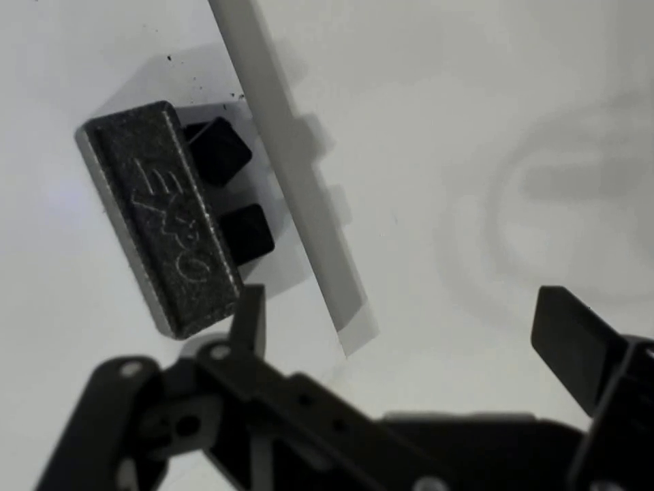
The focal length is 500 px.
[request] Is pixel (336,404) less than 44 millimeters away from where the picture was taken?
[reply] Nope
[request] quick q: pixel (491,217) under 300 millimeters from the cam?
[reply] Nope
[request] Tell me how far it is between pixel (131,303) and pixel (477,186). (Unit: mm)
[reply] 308
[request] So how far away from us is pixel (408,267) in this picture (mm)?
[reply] 417
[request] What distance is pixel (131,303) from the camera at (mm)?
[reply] 285
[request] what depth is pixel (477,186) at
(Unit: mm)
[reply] 450
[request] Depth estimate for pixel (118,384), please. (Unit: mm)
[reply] 100
